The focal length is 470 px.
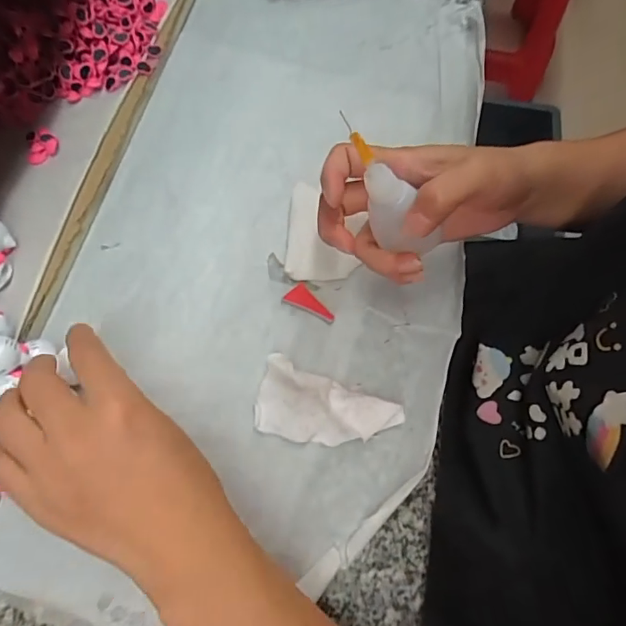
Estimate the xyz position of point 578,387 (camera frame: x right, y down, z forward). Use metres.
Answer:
(0.152, 0.042, 0.272)

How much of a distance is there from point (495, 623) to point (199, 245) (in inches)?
12.91

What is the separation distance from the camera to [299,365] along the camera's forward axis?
29.7cm

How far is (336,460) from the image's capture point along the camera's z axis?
0.914 feet

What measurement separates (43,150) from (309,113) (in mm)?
198

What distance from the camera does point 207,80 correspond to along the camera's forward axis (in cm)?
37.8

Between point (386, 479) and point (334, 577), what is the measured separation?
5.8 centimetres

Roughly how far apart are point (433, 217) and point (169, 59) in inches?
10.76

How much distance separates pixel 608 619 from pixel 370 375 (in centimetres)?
19.7

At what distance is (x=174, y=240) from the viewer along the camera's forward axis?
0.324 m

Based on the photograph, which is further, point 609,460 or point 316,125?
point 316,125

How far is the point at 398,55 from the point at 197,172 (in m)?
0.201

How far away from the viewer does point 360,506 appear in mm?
270

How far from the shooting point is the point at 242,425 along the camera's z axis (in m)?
0.281

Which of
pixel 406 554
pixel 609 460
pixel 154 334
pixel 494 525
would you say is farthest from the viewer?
pixel 494 525

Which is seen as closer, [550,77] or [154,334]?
[154,334]

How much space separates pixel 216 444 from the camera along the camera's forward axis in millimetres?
276

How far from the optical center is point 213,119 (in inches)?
14.42

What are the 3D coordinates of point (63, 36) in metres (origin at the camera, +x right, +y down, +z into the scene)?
(-0.182, -0.201, 0.339)

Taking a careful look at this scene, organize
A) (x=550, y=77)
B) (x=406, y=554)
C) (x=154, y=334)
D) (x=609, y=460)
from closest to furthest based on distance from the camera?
(x=609, y=460) < (x=406, y=554) < (x=154, y=334) < (x=550, y=77)

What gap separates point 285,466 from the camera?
27.7 cm

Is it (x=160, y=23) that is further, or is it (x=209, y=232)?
(x=160, y=23)

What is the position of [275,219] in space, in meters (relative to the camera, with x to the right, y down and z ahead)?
(-0.027, -0.066, 0.333)
